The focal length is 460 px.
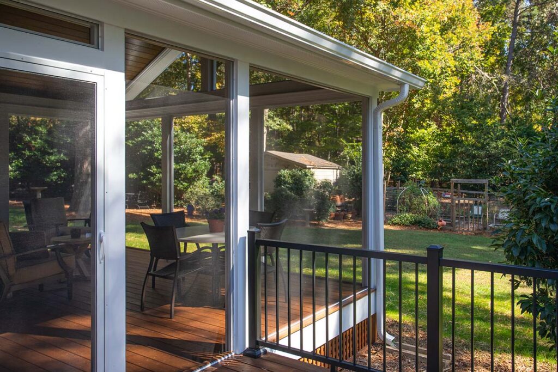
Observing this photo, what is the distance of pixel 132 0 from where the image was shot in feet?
7.68

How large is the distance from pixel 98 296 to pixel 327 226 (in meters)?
2.61

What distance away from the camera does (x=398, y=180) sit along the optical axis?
14.0 m

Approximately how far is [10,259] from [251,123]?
192 cm

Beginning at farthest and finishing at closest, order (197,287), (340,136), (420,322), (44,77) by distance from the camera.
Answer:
(420,322) → (340,136) → (197,287) → (44,77)

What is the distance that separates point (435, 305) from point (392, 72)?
2.57 metres

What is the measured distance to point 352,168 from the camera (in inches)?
192

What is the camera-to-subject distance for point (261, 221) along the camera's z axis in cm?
368

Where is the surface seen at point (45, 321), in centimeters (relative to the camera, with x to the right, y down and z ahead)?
(-109, 64, 214)

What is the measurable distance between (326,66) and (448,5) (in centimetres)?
1054

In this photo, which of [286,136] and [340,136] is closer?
[286,136]

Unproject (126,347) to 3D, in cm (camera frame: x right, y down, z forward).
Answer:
(-84, 89, 252)

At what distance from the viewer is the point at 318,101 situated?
4.34 metres

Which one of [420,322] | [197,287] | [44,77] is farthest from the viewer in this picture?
[420,322]

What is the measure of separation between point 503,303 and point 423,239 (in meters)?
3.92

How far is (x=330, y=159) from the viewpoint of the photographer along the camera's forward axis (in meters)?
4.56

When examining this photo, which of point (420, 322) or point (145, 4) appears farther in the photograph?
point (420, 322)

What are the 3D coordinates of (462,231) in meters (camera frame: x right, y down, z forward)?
(4.56, 1.12, 11.35)

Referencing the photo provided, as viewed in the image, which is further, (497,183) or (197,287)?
(497,183)

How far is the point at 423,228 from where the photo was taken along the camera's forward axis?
11.8m

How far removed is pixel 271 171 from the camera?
12.5ft

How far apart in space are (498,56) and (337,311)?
640 inches

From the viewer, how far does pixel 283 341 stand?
12.2 feet
